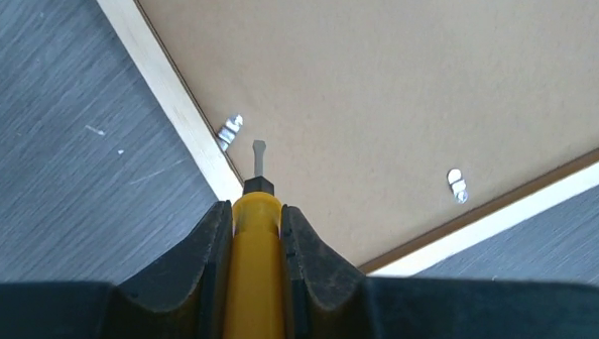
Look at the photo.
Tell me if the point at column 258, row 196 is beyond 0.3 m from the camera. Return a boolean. False
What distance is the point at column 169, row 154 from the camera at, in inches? I'd say 9.4 in.
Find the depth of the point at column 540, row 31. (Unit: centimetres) 24.3 cm, roughly.
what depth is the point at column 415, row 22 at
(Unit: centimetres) 23.0 cm.
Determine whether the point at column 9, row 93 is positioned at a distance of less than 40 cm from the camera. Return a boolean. True
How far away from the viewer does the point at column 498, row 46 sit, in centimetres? The depth is 24.2 cm.
